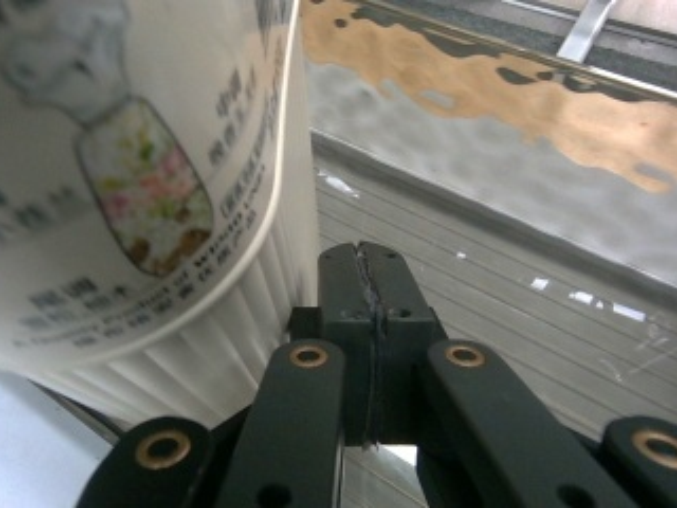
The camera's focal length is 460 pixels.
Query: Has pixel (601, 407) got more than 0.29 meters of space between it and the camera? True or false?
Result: false
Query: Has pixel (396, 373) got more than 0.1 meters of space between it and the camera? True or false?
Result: false
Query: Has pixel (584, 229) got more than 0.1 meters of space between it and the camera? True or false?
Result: true
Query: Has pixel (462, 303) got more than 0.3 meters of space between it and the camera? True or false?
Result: false
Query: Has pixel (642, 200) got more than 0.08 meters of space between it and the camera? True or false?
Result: true
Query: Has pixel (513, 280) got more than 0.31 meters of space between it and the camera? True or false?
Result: false
